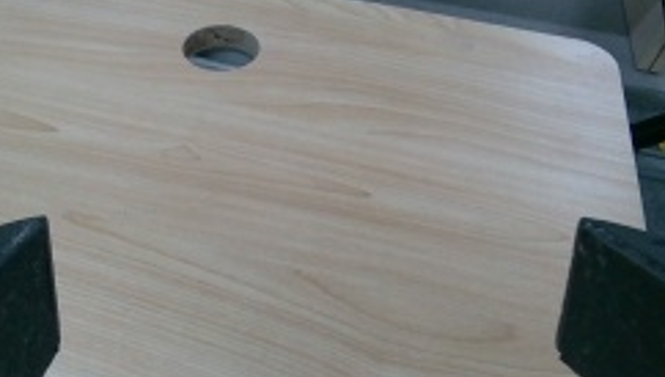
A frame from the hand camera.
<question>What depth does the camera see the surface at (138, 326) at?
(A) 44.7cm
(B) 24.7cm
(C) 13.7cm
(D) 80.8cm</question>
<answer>B</answer>
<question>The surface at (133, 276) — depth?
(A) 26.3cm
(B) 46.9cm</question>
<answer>A</answer>
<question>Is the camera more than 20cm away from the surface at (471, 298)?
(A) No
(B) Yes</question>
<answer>B</answer>
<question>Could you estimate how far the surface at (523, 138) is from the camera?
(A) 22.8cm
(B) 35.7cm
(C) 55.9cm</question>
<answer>B</answer>
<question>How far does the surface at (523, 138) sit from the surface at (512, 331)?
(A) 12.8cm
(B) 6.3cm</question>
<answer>A</answer>
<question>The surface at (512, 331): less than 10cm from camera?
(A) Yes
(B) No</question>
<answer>B</answer>
